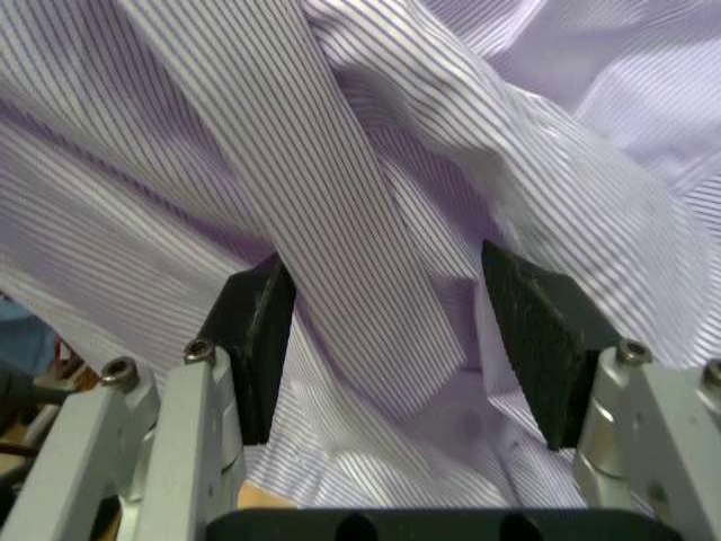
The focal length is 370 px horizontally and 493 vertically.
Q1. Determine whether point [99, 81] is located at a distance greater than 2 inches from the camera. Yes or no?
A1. Yes

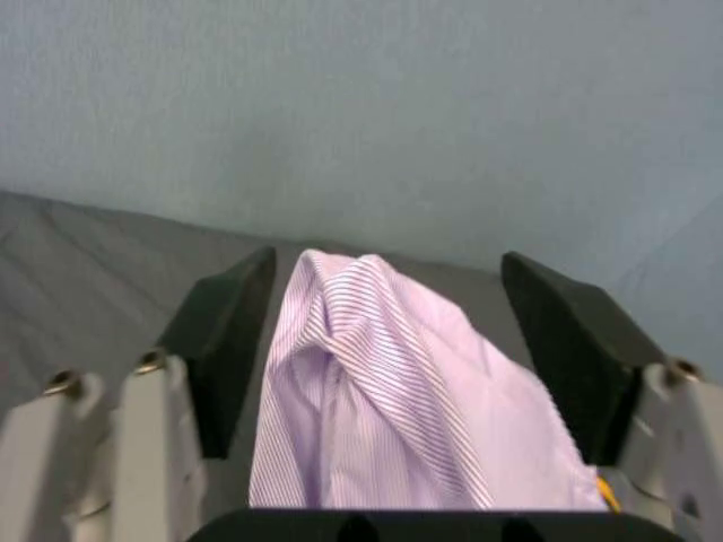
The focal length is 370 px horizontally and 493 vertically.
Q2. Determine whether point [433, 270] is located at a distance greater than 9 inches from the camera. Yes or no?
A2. Yes

